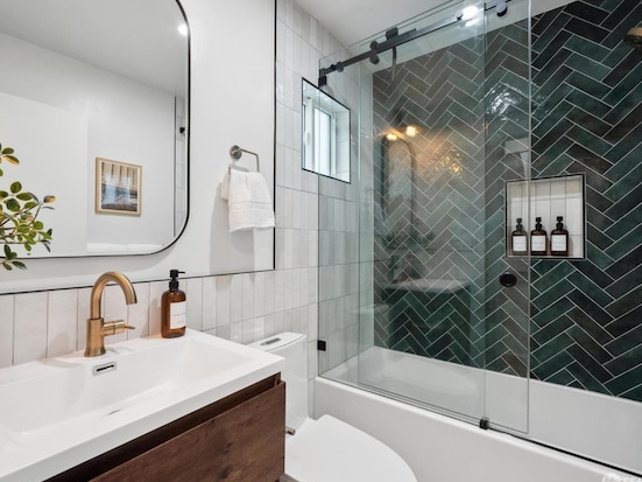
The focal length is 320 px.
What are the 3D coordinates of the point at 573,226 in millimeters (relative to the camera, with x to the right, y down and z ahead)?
(1452, -80, 1923)

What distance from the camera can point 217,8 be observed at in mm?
1309

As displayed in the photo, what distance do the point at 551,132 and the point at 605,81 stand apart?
0.33m

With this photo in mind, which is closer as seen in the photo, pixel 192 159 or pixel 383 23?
pixel 192 159

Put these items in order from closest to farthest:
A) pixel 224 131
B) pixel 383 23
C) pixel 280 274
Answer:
pixel 224 131 → pixel 280 274 → pixel 383 23

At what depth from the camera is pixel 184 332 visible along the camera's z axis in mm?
1059

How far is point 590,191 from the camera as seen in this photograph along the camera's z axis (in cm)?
188

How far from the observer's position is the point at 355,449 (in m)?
1.30

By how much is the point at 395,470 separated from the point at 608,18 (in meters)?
2.48

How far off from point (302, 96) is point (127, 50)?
0.95 metres

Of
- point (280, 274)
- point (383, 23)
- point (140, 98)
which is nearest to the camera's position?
point (140, 98)

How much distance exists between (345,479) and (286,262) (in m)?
0.94

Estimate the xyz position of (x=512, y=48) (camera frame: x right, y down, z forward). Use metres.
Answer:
(0.83, -0.83, 1.44)

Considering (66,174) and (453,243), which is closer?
(66,174)

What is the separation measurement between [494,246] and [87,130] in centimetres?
162

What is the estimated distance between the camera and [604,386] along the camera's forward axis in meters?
1.80

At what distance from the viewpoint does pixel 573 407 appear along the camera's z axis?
1801 millimetres

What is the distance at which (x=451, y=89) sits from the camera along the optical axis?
1.65 metres

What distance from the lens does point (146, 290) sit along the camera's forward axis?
1.04 meters

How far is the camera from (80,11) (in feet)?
3.05

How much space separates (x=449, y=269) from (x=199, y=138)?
1316mm

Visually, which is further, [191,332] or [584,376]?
[584,376]

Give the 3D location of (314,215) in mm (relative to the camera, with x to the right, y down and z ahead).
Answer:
(-45, -149, 1884)
